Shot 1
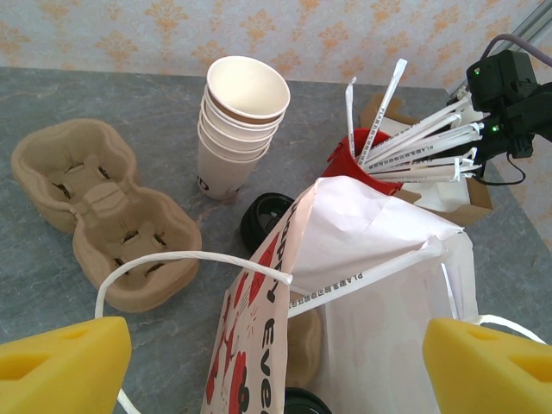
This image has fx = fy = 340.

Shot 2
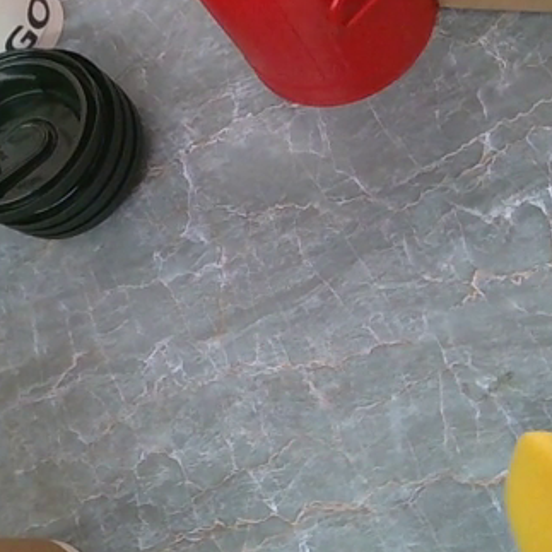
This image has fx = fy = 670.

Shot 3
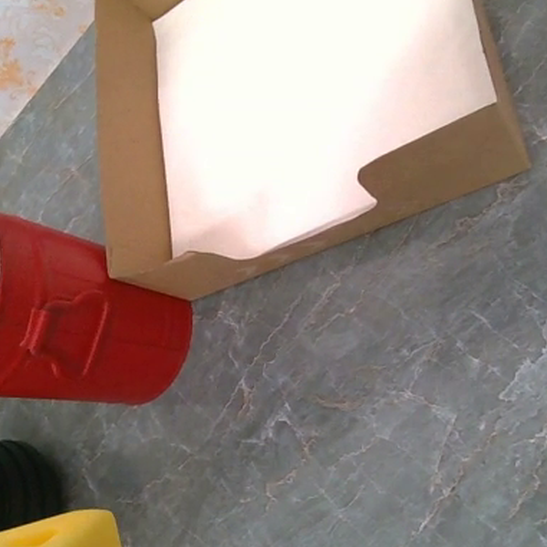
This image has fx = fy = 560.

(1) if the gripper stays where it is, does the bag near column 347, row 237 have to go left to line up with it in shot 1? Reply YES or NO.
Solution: YES
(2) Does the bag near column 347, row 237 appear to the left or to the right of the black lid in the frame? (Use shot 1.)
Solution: right
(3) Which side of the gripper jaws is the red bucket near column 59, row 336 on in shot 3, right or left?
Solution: left
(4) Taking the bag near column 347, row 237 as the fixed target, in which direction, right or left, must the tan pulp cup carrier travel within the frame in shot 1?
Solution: right
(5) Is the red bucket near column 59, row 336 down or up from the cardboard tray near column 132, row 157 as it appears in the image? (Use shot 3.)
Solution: down
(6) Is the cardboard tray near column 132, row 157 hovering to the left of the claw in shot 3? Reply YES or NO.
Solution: YES
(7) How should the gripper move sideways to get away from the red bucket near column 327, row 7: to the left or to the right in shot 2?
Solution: left
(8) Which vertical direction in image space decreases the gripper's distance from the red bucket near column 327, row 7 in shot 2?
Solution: up
